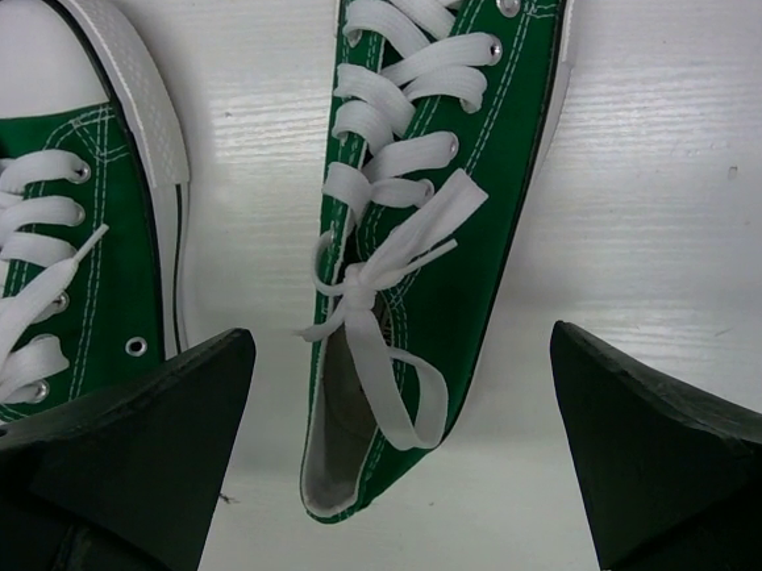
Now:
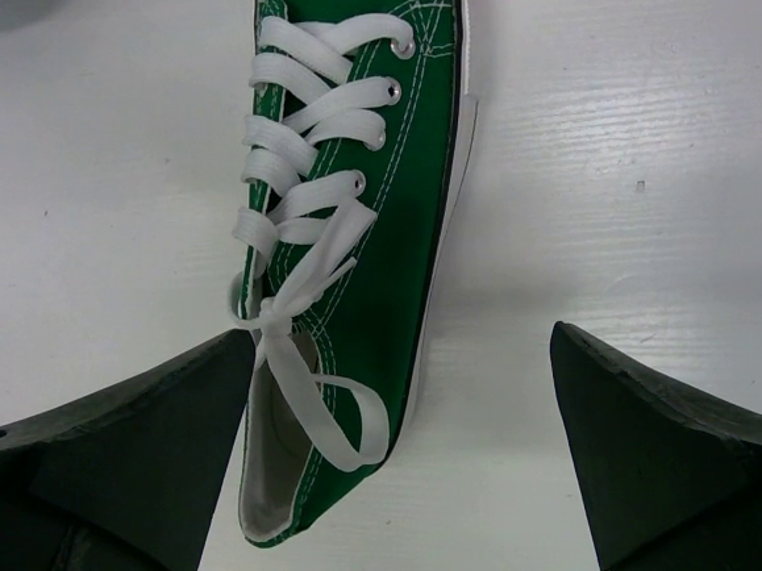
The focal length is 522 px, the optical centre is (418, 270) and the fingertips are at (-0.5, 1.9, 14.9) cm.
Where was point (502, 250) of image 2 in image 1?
[579, 231]
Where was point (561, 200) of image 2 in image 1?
[646, 182]
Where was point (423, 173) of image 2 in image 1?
[513, 142]
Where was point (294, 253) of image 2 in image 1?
[384, 216]
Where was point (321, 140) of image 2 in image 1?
[420, 96]
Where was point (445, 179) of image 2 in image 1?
[534, 150]
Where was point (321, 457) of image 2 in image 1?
[383, 434]
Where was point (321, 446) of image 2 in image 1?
[382, 423]
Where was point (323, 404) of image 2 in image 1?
[393, 379]
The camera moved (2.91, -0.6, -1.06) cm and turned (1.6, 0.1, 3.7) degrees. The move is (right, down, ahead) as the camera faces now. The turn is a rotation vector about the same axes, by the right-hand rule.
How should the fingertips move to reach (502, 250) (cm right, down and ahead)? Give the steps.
In image 1: (579, 231)
Lens distortion: small
Without the rotation = (579, 231) rotated by (-1.6, -0.1, -3.7) degrees = (575, 235)
Disparity in x = 575 − 502 = 73 px
Pixels from centre = 575 − 418 = 157 px
Depth = (focal length × move right − pixels from centre × move ahead) ÷ disparity = (522 × 2.91 − 157 × (-1.06)) ÷ 73 = (1519.02 − (-166.42)) ÷ 73 = 1685.44 ÷ 73 = 23.1 cm
Right of the camera = (x − centre x) × depth ÷ focal length = (502 − 418) × 23.1 ÷ 522 = 3.7 cm
Down from the camera = (y − centre y) × depth ÷ focal length = (250 − 270) × 23.1 ÷ 522 = -0.9 cm
Offset = (right, down, depth) − fingertips = (3.7, -0.9, 23.1) − (-0.5, 1.9, 14.9) = (4.2, -2.8, 8.2) cm
Between the fingers? no
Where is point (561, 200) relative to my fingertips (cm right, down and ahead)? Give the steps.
In image 1: (646, 182)
Lens distortion: small
Without the rotation = (646, 182) rotated by (-1.6, -0.1, -3.7) degrees = (638, 183)
Disparity in x = 638 − 561 = 77 px
Pixels from centre = 638 − 418 = 220 px
Depth = (focal length × move right − pixels from centre × move ahead) ÷ disparity = (522 × 2.91 − 220 × (-1.06)) ÷ 77 = (1519.02 − (-233.2)) ÷ 77 = 1752.22 ÷ 77 = 22.8 cm
Right of the camera = (x − centre x) × depth ÷ focal length = (561 − 418) × 22.8 ÷ 522 = 6.2 cm
Down from the camera = (y − centre y) × depth ÷ focal length = (200 − 270) × 22.8 ÷ 522 = -3.1 cm
Offset = (right, down, depth) − fingertips = (6.2, -3.1, 22.8) − (-0.5, 1.9, 14.9) = (6.7, -5.0, 7.9) cm
Between the fingers? no
